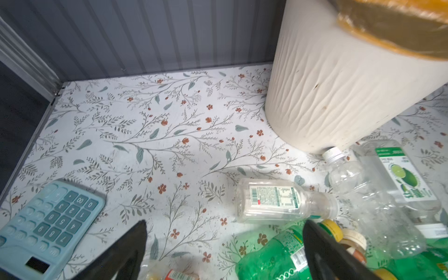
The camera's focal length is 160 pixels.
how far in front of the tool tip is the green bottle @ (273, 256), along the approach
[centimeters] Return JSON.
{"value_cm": 5.5}

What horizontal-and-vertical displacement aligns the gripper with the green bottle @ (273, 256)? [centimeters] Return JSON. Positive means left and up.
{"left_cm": -6.5, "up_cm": -12.8}

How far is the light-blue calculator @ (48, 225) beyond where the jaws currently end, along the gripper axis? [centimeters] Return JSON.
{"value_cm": 10.7}

